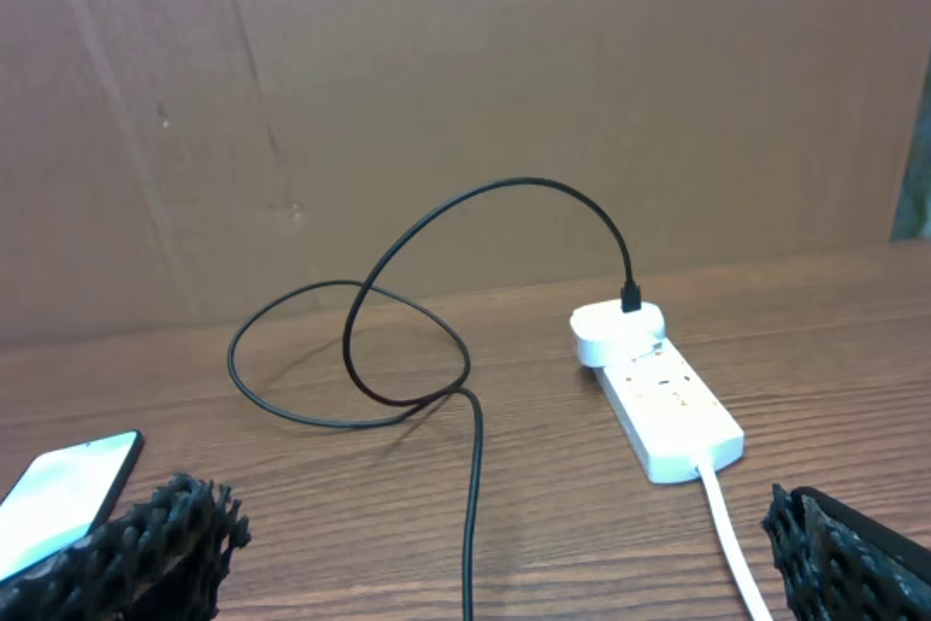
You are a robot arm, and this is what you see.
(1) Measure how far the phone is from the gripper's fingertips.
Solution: Something like 424 millimetres.
